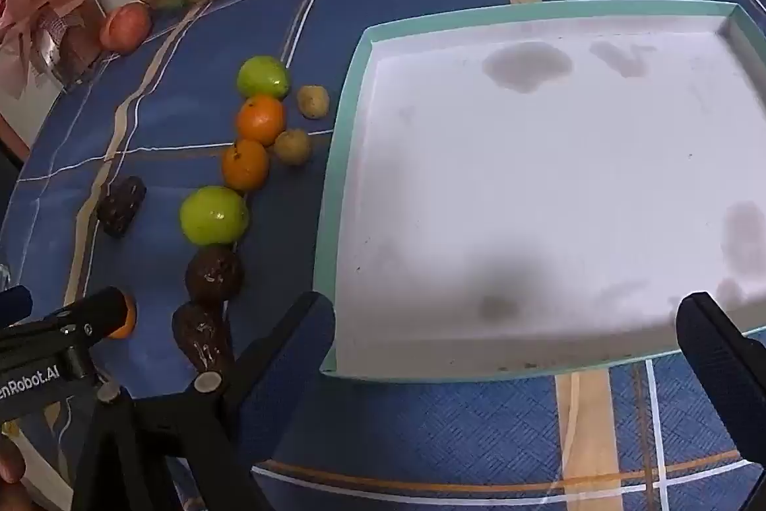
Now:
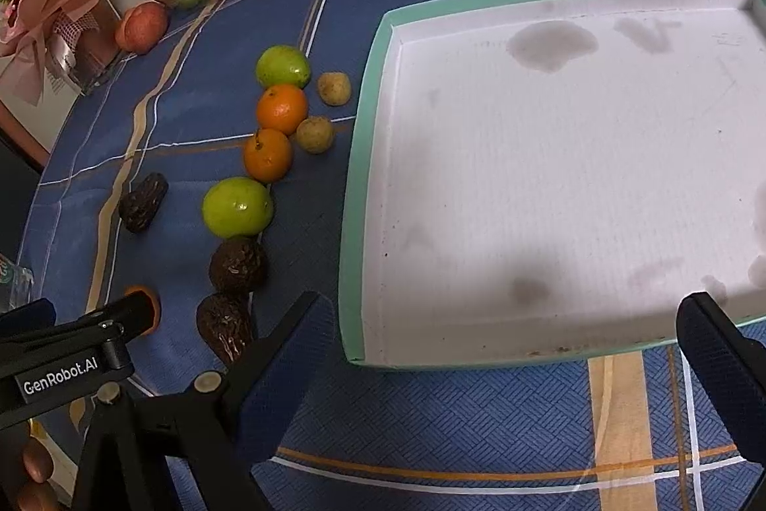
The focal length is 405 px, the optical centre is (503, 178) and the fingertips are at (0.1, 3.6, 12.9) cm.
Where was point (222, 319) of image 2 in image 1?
[197, 327]
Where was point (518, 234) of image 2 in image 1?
[488, 252]
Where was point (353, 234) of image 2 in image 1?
[328, 248]
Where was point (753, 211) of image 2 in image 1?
[721, 233]
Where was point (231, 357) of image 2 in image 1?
[206, 364]
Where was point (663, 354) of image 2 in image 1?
[629, 372]
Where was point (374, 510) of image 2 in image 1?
out of view
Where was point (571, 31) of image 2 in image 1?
[547, 52]
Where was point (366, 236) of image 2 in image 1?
[339, 250]
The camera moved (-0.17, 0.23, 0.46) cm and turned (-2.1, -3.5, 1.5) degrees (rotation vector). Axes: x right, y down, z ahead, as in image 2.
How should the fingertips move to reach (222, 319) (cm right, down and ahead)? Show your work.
In image 1: (197, 327)
Lens distortion: too large to triangulate
Depth by eye ≈ 17.2 cm
Right of the camera ≈ -15.3 cm
Down from the camera ≈ 7.7 cm
From the fingertips = (right, down, depth) - fingertips = (-15.3, 7.7, 17.2) - (0.1, 3.6, 12.9) = (-15.4, 4.1, 4.3) cm
Between the fingers? no
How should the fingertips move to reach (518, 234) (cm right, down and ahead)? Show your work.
In image 1: (488, 252)
Lens distortion: small
Without the rotation = (488, 252) rotated by (2.1, 3.5, -1.5) degrees = (515, 237)
Shift in x = 515 - 518 = -3 px, too small to triangulate
Depth by eye ≈ 20.1 cm
Right of the camera = (x - centre x) · depth / focal length = (518 - 503) · 20.1 / 405 = 0.7 cm
Down from the camera = (y - centre y) · depth / focal length = (234 - 178) · 20.1 / 405 = 2.8 cm
From the fingertips = (right, down, depth) - fingertips = (0.7, 2.8, 20.1) - (0.1, 3.6, 12.9) = (0.6, -0.8, 7.2) cm
Between the fingers? no
